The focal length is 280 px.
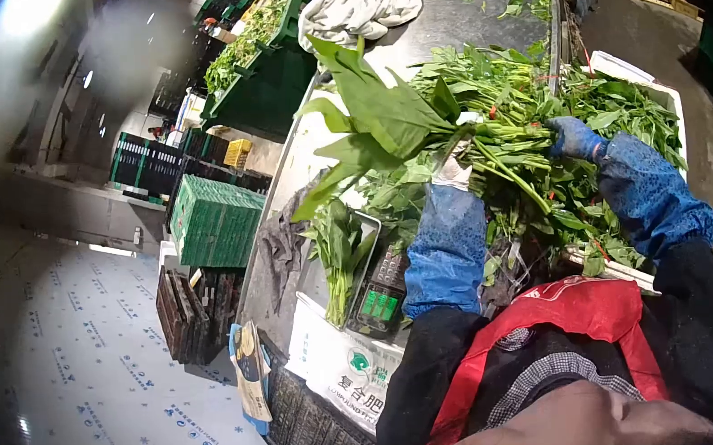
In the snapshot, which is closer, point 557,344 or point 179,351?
point 557,344

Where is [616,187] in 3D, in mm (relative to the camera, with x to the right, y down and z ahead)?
(369, -51, 261)

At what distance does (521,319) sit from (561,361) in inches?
2.74

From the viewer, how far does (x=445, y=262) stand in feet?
1.350

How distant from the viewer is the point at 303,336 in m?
1.022

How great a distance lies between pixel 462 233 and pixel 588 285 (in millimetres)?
212

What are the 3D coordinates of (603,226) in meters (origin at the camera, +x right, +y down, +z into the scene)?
(0.655, 0.010, 0.514)

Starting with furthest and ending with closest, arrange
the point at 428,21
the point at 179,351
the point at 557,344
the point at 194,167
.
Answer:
1. the point at 194,167
2. the point at 179,351
3. the point at 428,21
4. the point at 557,344

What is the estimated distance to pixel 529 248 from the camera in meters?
0.622

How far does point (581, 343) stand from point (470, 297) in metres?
0.222

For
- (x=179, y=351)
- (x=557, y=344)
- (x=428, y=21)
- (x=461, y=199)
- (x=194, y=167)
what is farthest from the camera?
(x=194, y=167)

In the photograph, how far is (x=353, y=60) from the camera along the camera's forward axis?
30.1cm

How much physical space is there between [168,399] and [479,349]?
1863mm

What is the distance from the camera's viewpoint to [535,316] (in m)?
0.218

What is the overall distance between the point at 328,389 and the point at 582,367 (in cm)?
91.9

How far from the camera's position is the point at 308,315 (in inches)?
40.54

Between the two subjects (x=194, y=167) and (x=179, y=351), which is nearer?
(x=179, y=351)

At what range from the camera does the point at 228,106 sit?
1611 millimetres

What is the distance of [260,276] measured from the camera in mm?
1315

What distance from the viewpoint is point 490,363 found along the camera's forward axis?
23.7cm

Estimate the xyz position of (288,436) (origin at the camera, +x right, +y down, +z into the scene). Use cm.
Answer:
(-32.3, 98.5, 96.7)

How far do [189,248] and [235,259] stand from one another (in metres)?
0.332
